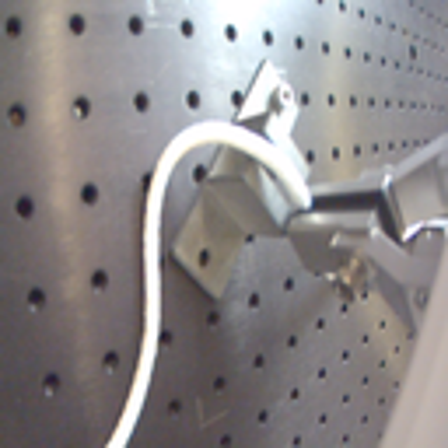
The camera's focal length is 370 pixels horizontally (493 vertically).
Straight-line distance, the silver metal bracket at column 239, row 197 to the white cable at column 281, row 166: 26 mm.
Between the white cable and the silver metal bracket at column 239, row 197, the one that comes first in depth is the white cable.
